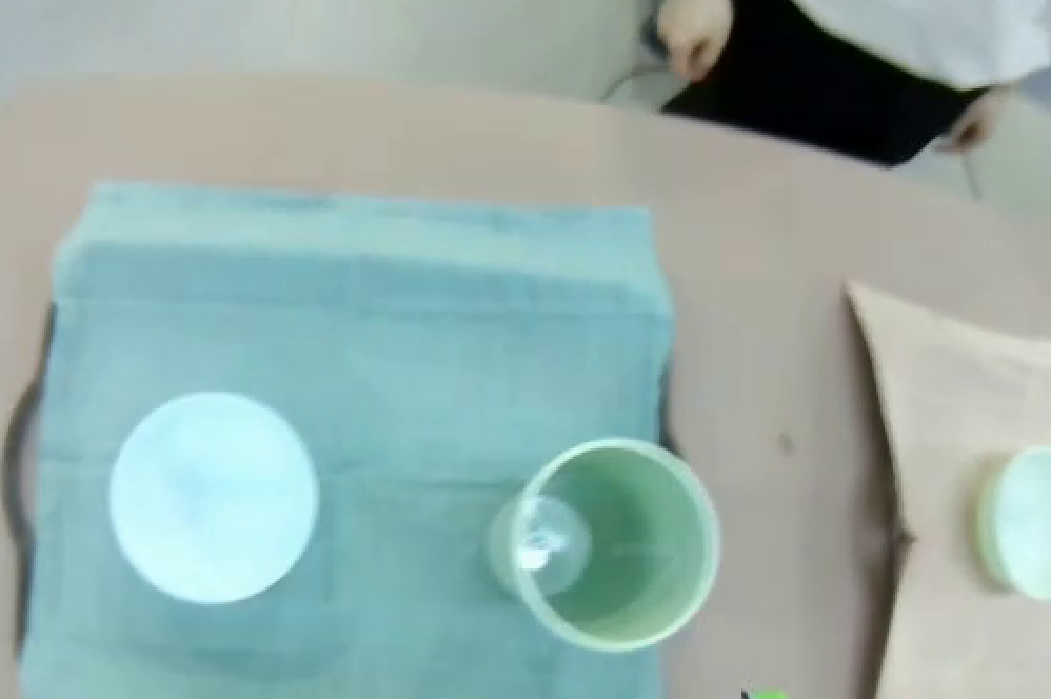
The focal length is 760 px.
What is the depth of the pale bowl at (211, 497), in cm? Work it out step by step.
Physical size ~ 12.4 cm
Edges: (213, 392), (213, 603)
Size in pixels = 603 - 392 = 211 px
Distance from the camera = focal length * physical size / size in pixels = 760 * 12.4 / 211 = 44.7 cm
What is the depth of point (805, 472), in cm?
54.8
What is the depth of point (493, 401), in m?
0.476
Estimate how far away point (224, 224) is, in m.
0.457
